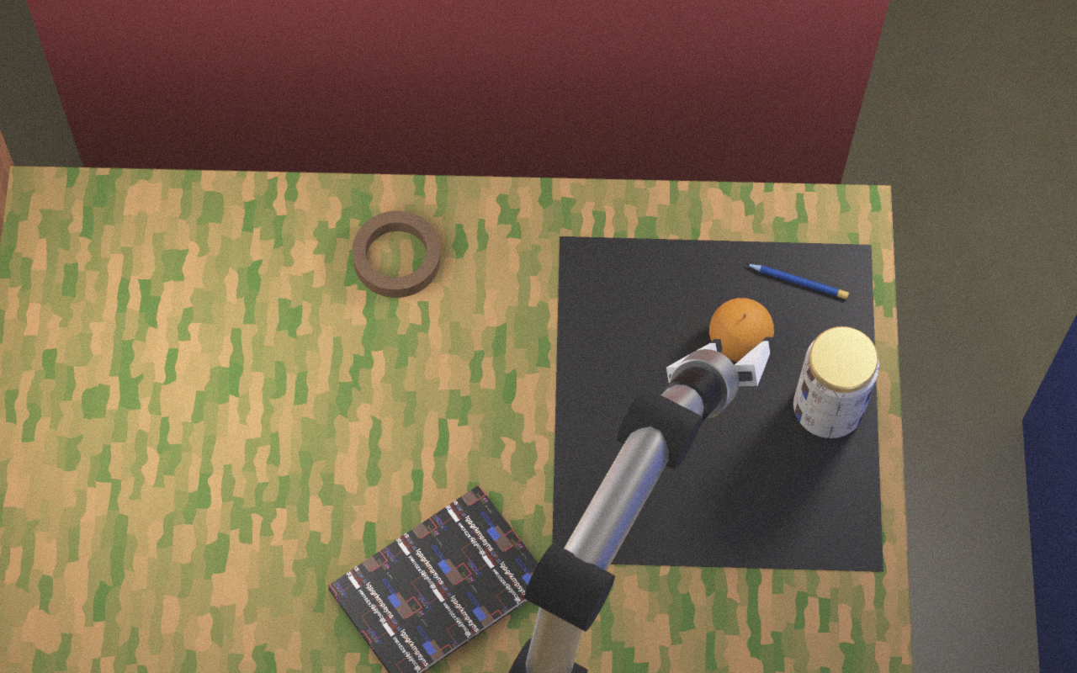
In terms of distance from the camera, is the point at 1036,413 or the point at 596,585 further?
the point at 1036,413

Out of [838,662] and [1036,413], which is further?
[1036,413]

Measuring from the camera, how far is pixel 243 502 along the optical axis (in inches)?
110.98

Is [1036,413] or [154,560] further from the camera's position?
[1036,413]

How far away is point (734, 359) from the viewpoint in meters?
2.867

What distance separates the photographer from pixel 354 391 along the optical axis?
2880mm

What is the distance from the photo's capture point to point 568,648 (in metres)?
2.434

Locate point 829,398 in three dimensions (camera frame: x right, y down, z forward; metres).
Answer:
(0.337, 0.072, 2.750)

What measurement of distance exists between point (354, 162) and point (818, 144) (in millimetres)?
690

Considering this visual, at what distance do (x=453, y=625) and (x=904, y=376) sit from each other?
1247 mm

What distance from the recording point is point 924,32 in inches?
158.18

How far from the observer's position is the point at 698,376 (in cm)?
258.0

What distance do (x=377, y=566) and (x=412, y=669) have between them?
131 mm

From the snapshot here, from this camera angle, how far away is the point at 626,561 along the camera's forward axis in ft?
9.162

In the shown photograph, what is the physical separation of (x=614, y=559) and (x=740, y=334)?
31.0 centimetres

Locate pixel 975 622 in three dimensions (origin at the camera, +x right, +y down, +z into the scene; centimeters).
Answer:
(66.1, 43.3, 358.7)

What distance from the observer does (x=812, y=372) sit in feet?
8.997
